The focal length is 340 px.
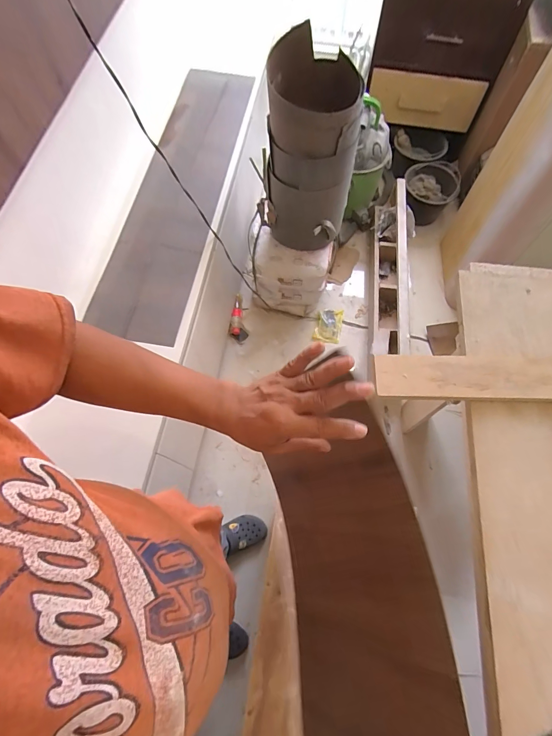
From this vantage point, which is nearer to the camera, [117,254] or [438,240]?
[117,254]

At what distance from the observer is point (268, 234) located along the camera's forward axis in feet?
4.458

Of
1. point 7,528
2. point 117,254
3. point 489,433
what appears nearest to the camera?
point 7,528

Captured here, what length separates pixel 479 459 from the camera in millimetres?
540

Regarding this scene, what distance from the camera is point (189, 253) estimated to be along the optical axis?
1076 millimetres

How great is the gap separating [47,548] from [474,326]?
0.690 m

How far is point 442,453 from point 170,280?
1.125 meters

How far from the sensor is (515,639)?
0.442 metres

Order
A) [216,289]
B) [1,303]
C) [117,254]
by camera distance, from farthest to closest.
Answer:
[216,289] > [117,254] > [1,303]

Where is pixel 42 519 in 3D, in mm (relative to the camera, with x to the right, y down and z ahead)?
(-147, 97, 218)

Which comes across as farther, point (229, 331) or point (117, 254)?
point (229, 331)

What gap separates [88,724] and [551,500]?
0.643 m

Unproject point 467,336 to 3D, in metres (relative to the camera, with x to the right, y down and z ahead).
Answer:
(0.361, -0.056, 0.623)

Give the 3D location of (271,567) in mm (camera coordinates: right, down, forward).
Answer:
(-4, 327, 534)

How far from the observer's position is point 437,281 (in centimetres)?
157.5

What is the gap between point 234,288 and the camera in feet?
4.855

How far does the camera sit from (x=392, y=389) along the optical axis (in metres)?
0.565

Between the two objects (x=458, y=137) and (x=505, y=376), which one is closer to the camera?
(x=505, y=376)

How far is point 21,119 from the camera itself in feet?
2.594

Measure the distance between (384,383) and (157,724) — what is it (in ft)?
1.604

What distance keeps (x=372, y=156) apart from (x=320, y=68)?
49.9cm

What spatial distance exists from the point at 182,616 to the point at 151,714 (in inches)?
2.39

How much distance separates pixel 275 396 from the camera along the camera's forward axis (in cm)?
34.6
